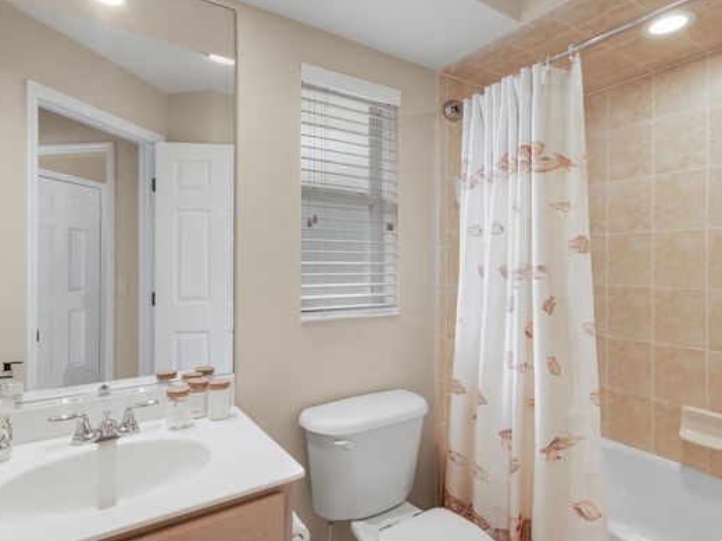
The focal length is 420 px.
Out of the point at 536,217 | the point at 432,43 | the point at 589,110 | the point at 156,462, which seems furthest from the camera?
the point at 589,110

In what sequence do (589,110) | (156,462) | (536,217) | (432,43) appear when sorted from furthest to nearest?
(589,110) > (432,43) > (536,217) > (156,462)

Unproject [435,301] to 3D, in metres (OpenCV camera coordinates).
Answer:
(0.36, 0.15, 2.00)

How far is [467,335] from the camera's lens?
5.85 feet

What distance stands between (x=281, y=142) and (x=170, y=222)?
1.58ft

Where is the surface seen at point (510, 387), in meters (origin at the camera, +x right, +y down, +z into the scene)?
(0.57, 0.45, 1.59)

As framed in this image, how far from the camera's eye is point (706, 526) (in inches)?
68.4

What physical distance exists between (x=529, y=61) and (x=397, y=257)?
1037mm

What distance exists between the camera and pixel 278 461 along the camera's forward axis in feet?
3.48

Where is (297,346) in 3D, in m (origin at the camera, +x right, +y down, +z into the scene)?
(-0.23, 0.29, 1.61)

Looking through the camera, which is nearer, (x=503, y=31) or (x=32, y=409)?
(x=32, y=409)

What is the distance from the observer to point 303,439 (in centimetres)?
162

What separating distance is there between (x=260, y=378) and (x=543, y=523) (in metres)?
1.10

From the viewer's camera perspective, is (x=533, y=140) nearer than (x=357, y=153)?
Yes

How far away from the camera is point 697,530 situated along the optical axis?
1757 mm

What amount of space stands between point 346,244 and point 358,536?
42.7 inches

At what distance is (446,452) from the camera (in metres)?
1.96

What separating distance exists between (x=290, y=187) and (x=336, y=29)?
0.65m

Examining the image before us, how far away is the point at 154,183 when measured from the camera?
1.36 meters

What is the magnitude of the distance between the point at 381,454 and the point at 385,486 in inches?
5.3

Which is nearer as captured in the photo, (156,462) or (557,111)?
(156,462)

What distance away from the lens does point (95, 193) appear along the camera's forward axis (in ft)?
4.16

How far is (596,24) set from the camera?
152 cm
